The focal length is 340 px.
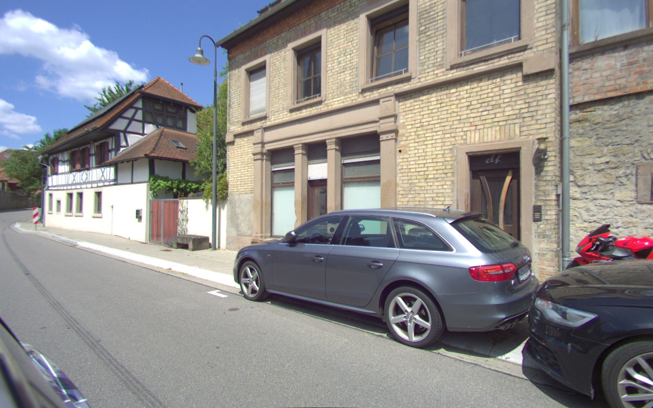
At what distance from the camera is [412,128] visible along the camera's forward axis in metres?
7.21

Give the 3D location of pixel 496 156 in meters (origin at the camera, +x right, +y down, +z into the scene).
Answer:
(3.22, -0.84, 6.26)

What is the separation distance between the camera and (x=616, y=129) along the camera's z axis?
17.5 ft

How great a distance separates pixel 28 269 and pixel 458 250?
10.5 meters

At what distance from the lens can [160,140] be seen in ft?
59.1

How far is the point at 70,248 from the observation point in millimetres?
13780

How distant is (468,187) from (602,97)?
2.44 m

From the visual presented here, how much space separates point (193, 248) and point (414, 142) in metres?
8.24

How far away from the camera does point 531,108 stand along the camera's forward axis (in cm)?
572

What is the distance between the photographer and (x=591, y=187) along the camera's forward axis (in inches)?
220

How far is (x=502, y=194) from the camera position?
6247 mm

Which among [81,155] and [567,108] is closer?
[567,108]

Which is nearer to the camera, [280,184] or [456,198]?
[456,198]

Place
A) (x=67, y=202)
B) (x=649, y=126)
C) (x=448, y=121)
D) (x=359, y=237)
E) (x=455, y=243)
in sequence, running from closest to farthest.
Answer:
(x=455, y=243)
(x=359, y=237)
(x=649, y=126)
(x=448, y=121)
(x=67, y=202)

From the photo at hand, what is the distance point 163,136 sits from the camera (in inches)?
746

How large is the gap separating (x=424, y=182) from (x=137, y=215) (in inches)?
530

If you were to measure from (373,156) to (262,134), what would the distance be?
4.05 metres

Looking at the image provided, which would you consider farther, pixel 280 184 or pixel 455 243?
pixel 280 184

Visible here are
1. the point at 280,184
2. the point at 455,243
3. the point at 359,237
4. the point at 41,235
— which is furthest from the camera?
the point at 41,235

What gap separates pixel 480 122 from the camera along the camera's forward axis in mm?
6259

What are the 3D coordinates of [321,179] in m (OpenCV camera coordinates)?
(0.00, -0.63, 9.22)

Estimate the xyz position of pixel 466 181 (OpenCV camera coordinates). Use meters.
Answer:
(2.74, -0.40, 6.41)

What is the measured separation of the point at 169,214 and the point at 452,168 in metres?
11.8
